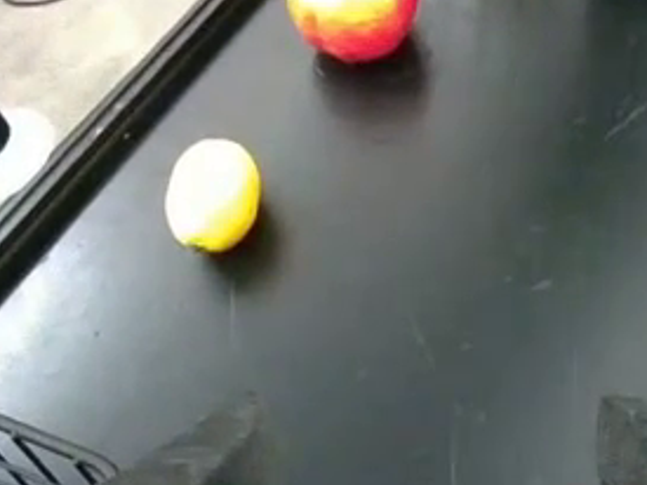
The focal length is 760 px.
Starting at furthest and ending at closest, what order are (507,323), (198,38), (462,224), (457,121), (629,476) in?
(198,38)
(457,121)
(462,224)
(507,323)
(629,476)

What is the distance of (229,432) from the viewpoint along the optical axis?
3.54 inches

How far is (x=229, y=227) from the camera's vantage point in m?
0.414

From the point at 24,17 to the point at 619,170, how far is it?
7.485 feet

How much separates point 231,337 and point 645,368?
20.7 centimetres

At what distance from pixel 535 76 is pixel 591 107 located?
42 mm

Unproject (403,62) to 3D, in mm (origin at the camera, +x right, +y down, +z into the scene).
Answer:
(52, -114, 493)

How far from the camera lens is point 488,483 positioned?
0.322 m

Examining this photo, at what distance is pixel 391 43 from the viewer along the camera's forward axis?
1.570 ft

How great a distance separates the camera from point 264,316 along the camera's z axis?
40.6cm

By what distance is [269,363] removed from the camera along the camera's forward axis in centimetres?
38.9

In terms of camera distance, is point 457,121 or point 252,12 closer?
point 457,121

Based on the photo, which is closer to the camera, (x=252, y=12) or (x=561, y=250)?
(x=561, y=250)

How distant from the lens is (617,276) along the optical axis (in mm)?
363

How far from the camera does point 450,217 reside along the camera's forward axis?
411 millimetres

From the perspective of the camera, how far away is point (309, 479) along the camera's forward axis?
347 millimetres

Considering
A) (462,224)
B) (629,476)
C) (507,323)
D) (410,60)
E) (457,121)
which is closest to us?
(629,476)

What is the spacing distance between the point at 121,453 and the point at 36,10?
7.359ft

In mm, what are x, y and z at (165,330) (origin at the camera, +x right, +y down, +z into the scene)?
(-85, 48, 419)

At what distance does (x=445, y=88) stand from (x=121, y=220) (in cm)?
21.5

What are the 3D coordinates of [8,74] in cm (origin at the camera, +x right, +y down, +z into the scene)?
(-86.8, -46.2, 218.6)

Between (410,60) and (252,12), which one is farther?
(252,12)

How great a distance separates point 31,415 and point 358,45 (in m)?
0.284
